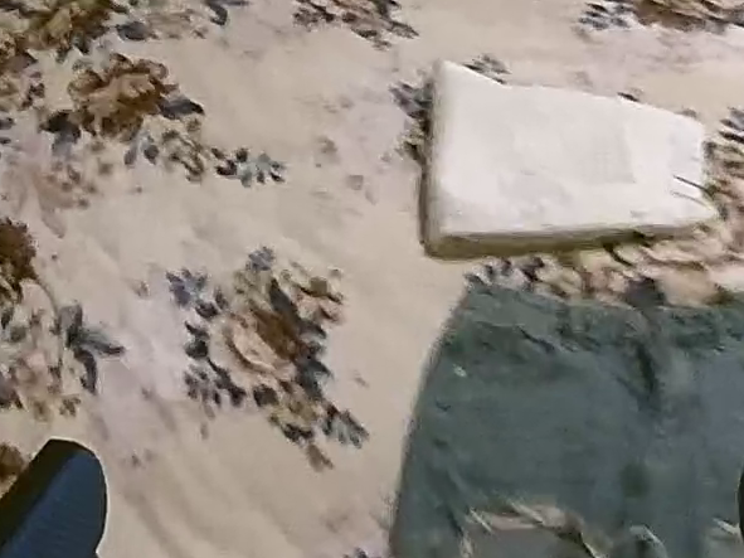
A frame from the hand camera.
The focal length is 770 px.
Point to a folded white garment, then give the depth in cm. (558, 159), 85.8 centimeters
